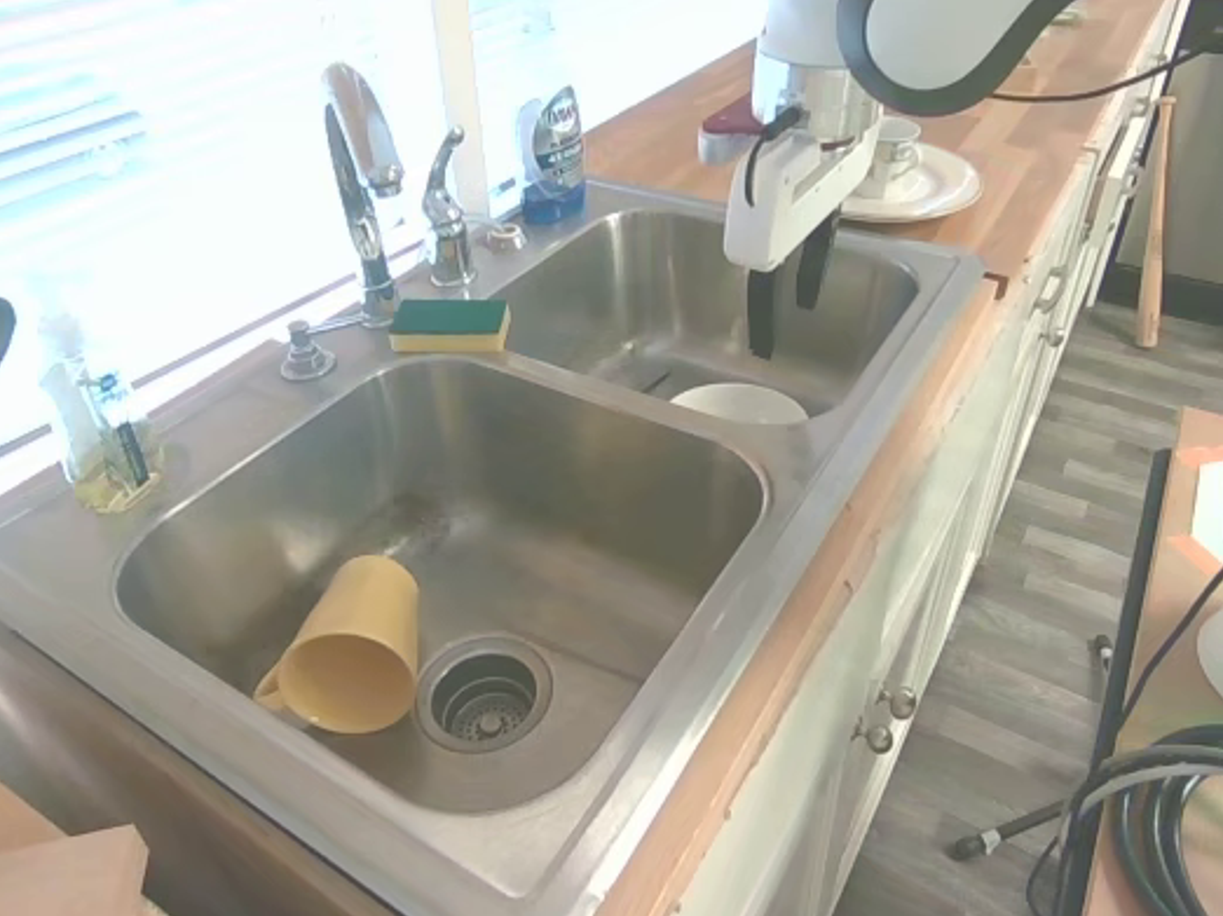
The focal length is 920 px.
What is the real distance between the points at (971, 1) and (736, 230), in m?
0.21
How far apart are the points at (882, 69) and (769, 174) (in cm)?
11.4
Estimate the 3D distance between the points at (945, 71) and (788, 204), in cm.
15.5
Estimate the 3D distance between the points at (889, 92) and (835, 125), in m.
0.11
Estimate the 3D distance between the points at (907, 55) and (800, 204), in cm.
16.6
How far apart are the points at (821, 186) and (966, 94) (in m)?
0.18
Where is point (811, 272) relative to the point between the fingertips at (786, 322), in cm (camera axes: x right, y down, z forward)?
2.4, -4.1, 1.2
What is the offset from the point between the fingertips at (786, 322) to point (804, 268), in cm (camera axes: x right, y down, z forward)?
1.8, -4.5, 1.3
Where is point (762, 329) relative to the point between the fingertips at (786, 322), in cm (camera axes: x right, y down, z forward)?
-2.6, 0.8, -4.6
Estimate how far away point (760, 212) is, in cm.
60.7
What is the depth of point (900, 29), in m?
0.48
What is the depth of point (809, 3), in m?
0.58
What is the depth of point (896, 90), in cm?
50.6
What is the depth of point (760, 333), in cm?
71.4
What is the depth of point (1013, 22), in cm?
46.6
